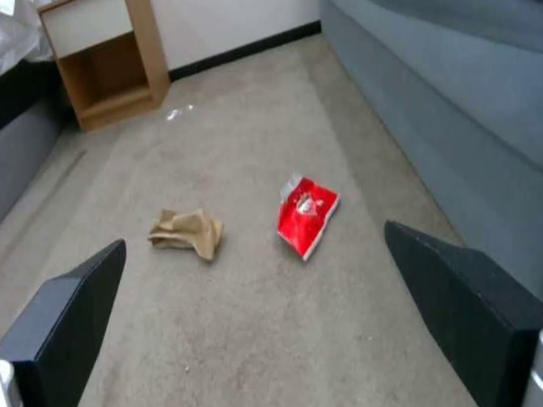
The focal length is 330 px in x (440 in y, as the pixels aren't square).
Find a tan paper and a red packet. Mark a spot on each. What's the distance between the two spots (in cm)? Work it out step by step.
Tan paper: at (196, 230), depth ~ 67.7 cm
Red packet: at (308, 204), depth ~ 64.7 cm
Difference in the image plane ~ 22.9 cm
Depth difference = 67.7 - 64.7 = 3.0 cm
Distance = sqrt(difference in the image plane**2 + depth difference**2) = sqrt(22.9**2 + 3.0**2) = 23.1 cm
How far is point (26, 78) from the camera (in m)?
1.369
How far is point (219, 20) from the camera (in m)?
1.662
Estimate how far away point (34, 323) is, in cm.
8.2
